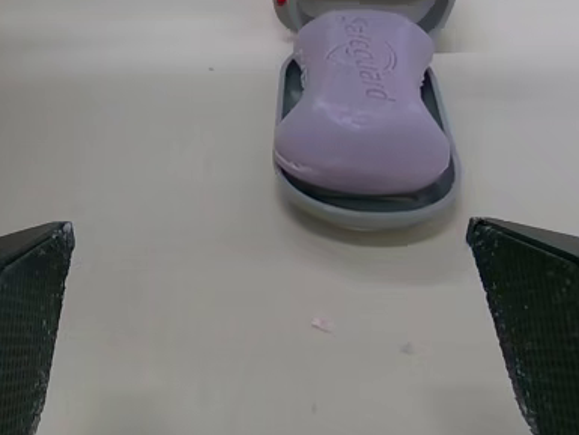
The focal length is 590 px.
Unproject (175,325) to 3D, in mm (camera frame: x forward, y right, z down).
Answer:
(137, -27, 26)

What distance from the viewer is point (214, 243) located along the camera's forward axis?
159 millimetres

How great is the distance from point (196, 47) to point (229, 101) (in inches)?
2.01

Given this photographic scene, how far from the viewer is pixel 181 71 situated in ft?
0.770

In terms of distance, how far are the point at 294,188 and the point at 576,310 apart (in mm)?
99

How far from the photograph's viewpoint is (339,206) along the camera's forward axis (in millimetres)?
163

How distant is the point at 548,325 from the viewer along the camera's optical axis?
0.084 metres

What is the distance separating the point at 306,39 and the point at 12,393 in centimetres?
15.4

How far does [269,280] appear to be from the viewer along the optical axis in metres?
0.150

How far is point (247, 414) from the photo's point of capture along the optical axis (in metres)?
0.122

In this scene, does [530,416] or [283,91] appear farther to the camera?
[283,91]

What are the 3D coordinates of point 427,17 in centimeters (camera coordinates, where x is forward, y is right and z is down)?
(24.3, 5.6, -8.2)

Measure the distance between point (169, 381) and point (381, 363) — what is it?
0.046 m

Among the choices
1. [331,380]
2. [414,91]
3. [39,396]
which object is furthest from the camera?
[414,91]

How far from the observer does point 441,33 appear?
0.273 m

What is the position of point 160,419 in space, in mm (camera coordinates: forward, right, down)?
(117, -26, 41)

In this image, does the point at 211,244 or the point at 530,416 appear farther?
the point at 211,244

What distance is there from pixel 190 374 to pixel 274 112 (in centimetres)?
11.4

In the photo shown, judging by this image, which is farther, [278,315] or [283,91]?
[283,91]

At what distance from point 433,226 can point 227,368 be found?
7.1 centimetres

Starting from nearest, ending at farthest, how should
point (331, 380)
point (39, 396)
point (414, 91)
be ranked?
point (39, 396) → point (331, 380) → point (414, 91)

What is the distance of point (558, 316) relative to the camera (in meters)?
0.082

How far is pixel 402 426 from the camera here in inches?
4.70
